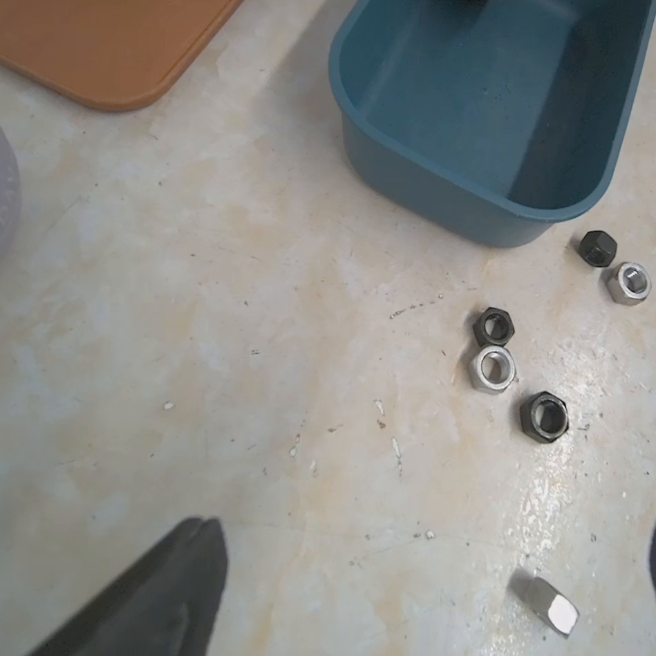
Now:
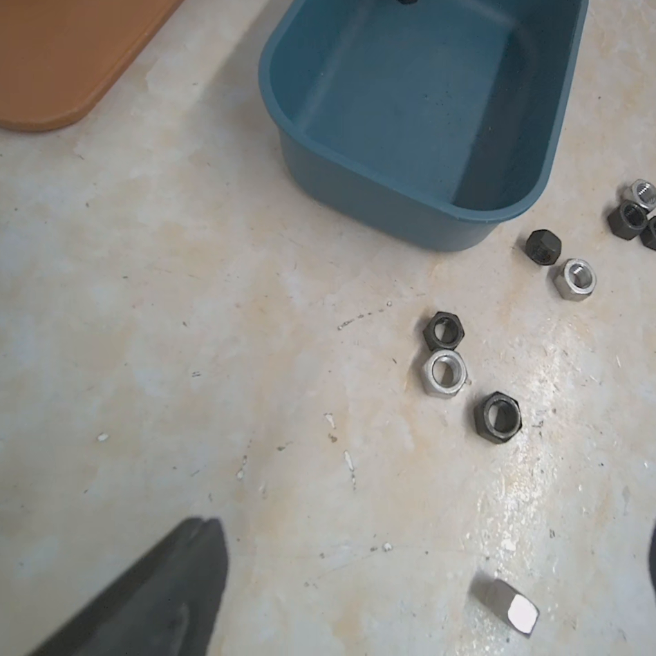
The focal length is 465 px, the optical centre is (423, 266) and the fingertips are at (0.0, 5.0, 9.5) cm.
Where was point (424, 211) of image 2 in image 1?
[482, 206]
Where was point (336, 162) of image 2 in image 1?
[399, 152]
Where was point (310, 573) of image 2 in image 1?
[355, 552]
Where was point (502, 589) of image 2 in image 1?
[542, 587]
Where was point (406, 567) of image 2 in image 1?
[448, 556]
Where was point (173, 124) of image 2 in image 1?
[240, 109]
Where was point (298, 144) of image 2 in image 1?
[362, 133]
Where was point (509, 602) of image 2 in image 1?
[549, 601]
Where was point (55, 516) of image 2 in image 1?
[124, 475]
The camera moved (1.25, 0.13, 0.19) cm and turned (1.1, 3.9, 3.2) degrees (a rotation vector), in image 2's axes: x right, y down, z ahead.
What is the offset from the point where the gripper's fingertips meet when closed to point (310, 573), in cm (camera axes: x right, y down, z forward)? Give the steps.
In image 1: (355, 552)
Lens distortion: small
With the camera's turn undone = (355, 552) rotated by (-1.1, -3.9, -3.2) degrees = (338, 572)
Shift in x = 338 - 310 = 28 px
Pixels from centre = 338 - 423 = -85 px
Depth = (focal length * move right - pixels from centre * move ahead) / shift = (465 * 1.25 - (-85) * 0.19) / 28 = (581.25 - (-16.15)) / 28 = 597.4 / 28 = 21.3 cm
Right of the camera: about -5.2 cm
Down from the camera: about 13.1 cm
Offset = (right, down, depth) - fingertips = (-5.2, 13.1, 21.3) - (0.0, 5.0, 9.5) = (-5.2, 8.1, 11.8) cm
Between the fingers? no
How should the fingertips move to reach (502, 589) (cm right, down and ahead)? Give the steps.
In image 1: (542, 587)
Lens distortion: small
With the camera's turn undone = (542, 587) rotated by (-1.1, -3.9, -3.2) degrees = (528, 589)
Shift in x = 528 - 502 = 26 px
Pixels from centre = 528 - 423 = 105 px
Depth = (focal length * move right - pixels from centre * move ahead) / shift = (465 * 1.25 - 105 * 0.19) / 26 = (581.25 - 19.95) / 26 = 561.3 / 26 = 21.6 cm
Right of the camera: about 3.6 cm
Down from the camera: about 14.0 cm
Offset = (right, down, depth) - fingertips = (3.6, 14.0, 21.6) - (0.0, 5.0, 9.5) = (3.6, 9.0, 12.1) cm
Between the fingers? no
